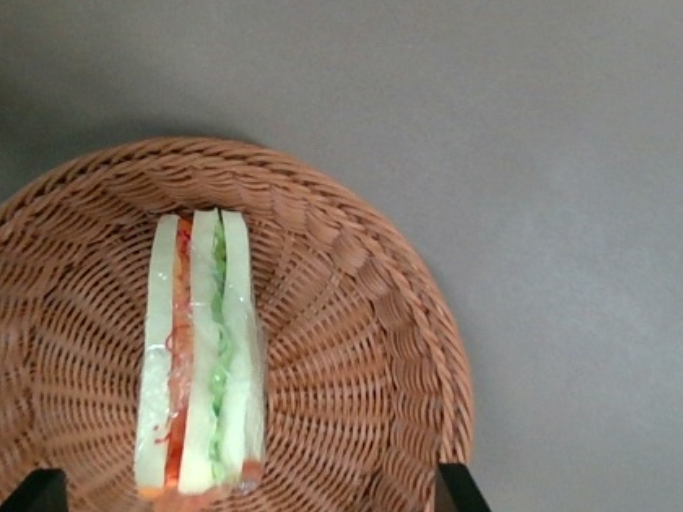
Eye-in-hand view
Operator: How far is the surface at x=378, y=197 from me, looking through this camera?
Robot: ~36.5 cm
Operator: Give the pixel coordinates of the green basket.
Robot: Can't see any green basket
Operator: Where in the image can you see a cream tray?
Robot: No cream tray in view
Operator: Estimate depth: the basket at x=350, y=408.
Robot: ~36.6 cm
Operator: How far does the sandwich lie from the point of view of this shot?
Robot: ~28.2 cm
